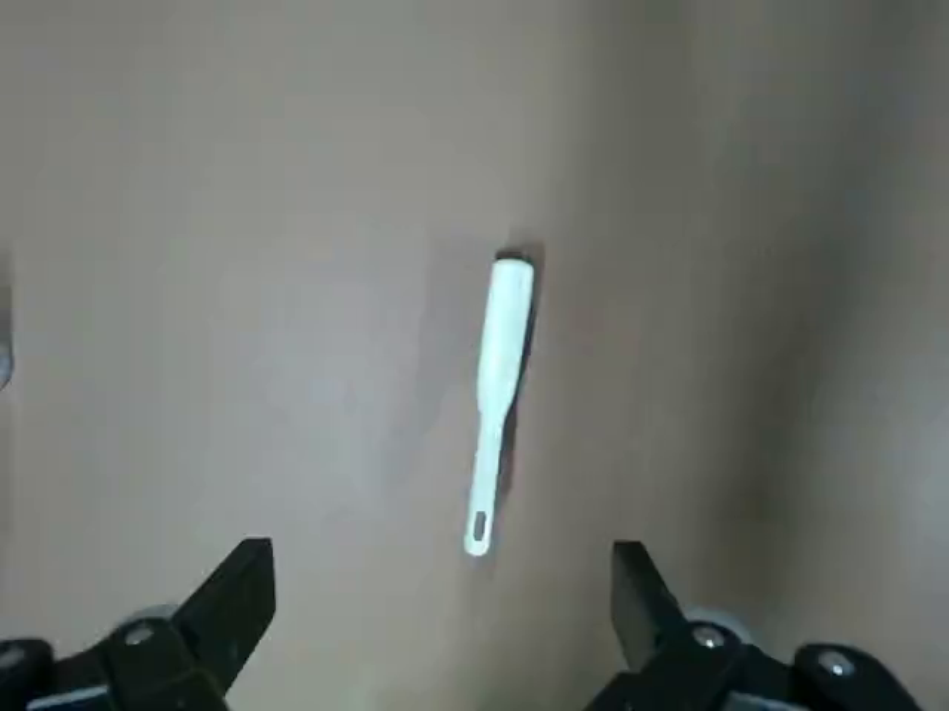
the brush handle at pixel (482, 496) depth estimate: 53 cm.
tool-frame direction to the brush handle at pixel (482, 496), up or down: Down.
